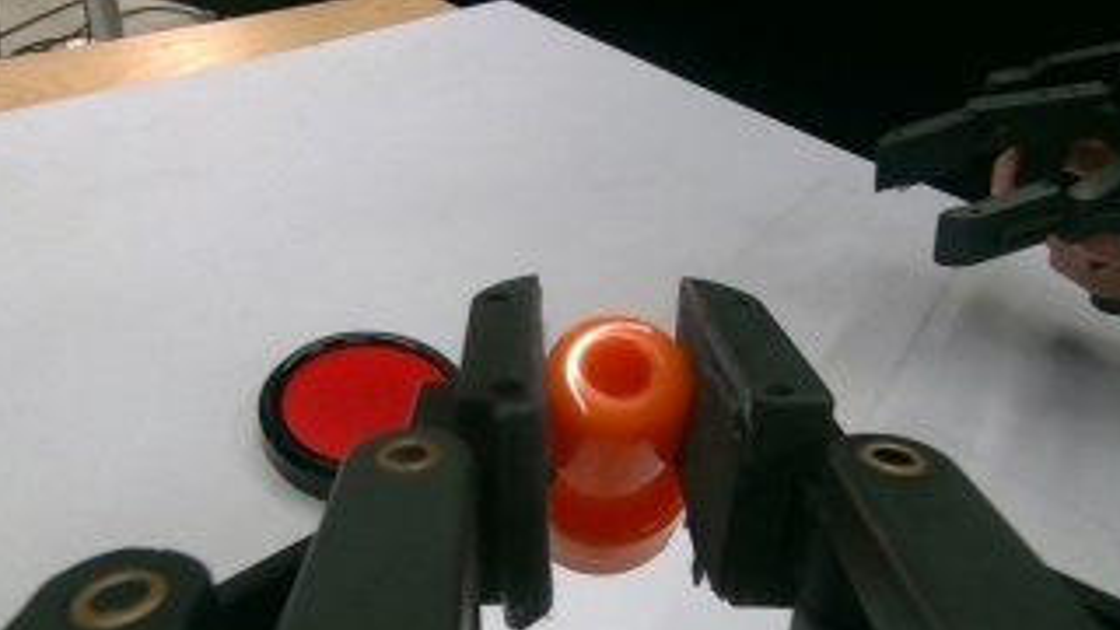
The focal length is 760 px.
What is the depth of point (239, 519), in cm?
21.7
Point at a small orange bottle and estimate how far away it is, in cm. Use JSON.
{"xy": [614, 365], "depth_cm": 9.7}
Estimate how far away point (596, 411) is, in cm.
9.4
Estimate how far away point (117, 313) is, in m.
0.267
